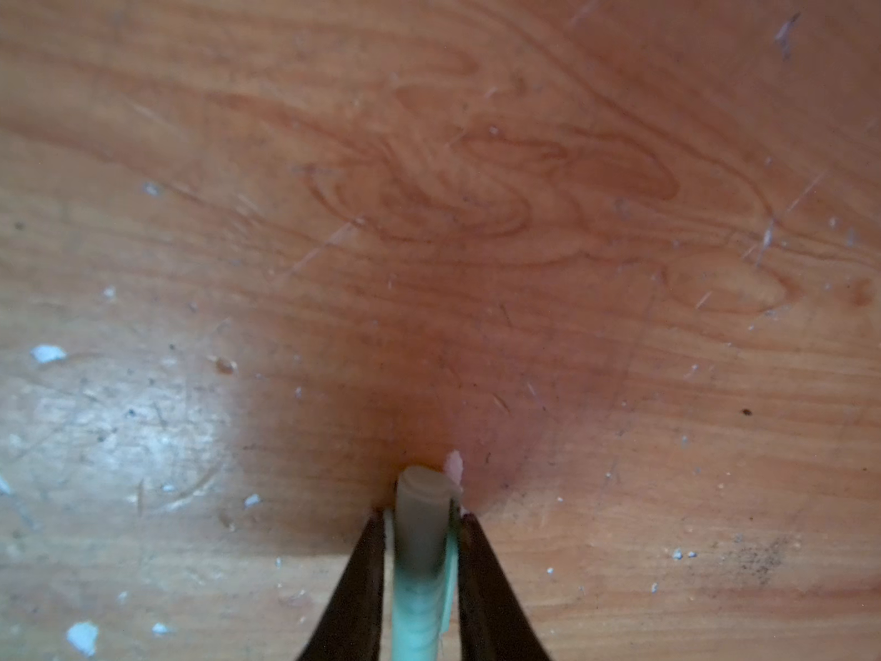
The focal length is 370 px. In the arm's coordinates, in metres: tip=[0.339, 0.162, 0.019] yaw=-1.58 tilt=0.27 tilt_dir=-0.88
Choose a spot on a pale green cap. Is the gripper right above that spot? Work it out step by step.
Pale green cap: pixel (421, 542)
Spot straight below the gripper: (418, 536)
Offset right in the picture ≈ 0.001 m
Offset up in the picture ≈ 0.002 m
Picture right, in the arm's axes = (cos(yaw), sin(yaw)) = (cos(-1.58), sin(-1.58)) = (-0.009, -1.000)
Picture up, in the arm's axes = (-sin(yaw), cos(yaw)) = (1.000, -0.009)
Move = offset right · picture right + offset up · picture up = 0.001 · (-0.009, -1.000) + 0.002 · (1.000, -0.009) = (0.002, -0.001) m
Goal = tip + move = (0.339, 0.162) + (0.002, -0.001) = (0.341, 0.161) m
Distance to move = √(0.002² + (-0.001)²) = 0.002 m
Lined up (within 0.02 m)? 0.002 < 0.02, so yes
